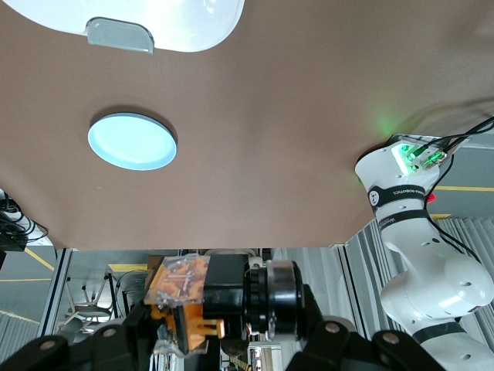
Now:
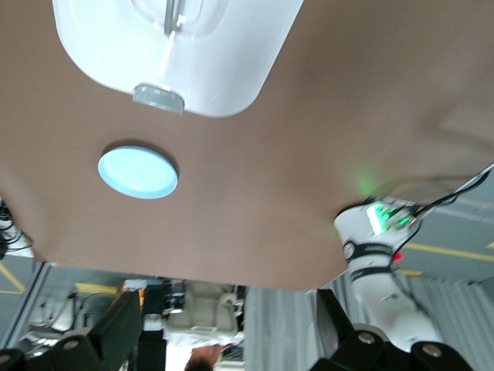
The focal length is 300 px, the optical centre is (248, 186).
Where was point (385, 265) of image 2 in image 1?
[419, 208]
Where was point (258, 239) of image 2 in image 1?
[275, 198]
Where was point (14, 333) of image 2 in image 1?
[48, 320]
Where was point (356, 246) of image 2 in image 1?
[382, 192]
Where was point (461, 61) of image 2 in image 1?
out of view
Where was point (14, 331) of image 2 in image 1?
[48, 319]
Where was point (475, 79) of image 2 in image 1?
out of view
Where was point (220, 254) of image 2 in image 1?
[237, 219]
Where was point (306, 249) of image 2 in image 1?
[327, 202]
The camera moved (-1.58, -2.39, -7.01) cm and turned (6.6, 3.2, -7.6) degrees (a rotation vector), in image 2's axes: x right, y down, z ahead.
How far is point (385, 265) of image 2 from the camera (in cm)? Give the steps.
In image 1: (419, 208)
Lens distortion: small
Corrected for the turn = (419, 208) rotated by (-6.6, -3.2, 7.6) degrees = (394, 263)
Parallax in x = 394 - 385 = 9 px, too small to triangulate
Estimated depth ~ 72.7 cm
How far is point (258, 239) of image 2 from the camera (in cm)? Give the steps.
In image 1: (275, 198)
Lens distortion: small
Corrected for the turn = (275, 198) rotated by (-6.6, -3.2, 7.6) degrees = (254, 235)
Parallax in x = 254 - 258 = -4 px, too small to triangulate
Estimated depth ~ 99.7 cm
